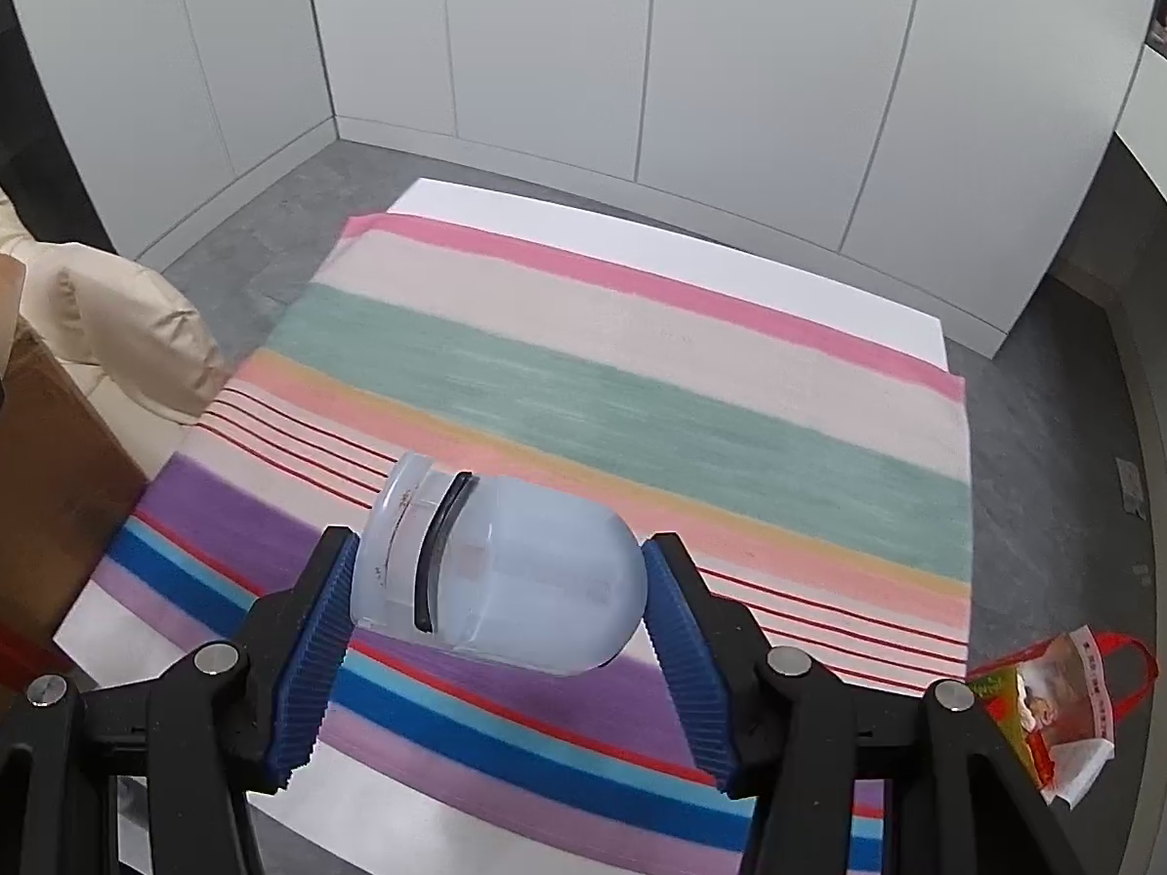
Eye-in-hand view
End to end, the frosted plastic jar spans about 56 mm.
